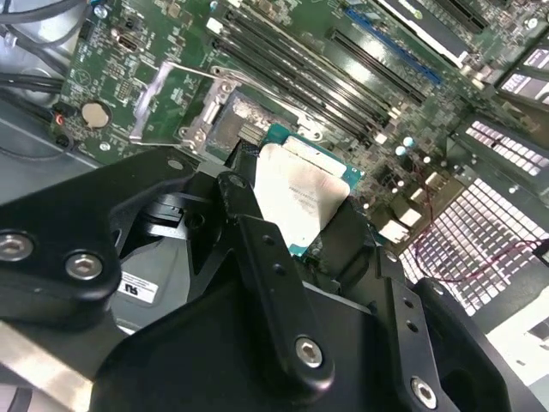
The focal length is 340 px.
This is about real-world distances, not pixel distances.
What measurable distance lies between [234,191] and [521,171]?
0.20m

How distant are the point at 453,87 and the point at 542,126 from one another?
6.7cm

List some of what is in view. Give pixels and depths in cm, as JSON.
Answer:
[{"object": "cpu", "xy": [302, 194], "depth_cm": 15.0}]

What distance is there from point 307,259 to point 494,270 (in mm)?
175

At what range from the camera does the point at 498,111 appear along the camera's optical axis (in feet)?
0.69

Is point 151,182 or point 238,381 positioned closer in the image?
point 238,381

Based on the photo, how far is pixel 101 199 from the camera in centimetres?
8.0

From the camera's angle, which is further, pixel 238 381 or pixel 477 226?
pixel 477 226

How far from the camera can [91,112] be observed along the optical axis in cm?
26.6

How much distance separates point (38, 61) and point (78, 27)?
0.152ft

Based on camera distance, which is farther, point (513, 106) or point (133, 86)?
point (133, 86)

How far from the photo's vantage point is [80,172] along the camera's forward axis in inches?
10.72

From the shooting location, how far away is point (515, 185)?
0.738 ft

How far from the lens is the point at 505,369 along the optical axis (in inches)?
3.51

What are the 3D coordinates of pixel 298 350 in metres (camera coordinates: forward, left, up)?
(0.063, -0.005, -0.028)

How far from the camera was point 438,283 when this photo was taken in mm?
118

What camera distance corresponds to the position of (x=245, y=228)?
0.295 ft

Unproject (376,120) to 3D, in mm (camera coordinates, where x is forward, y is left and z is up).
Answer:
(274, -83, 67)
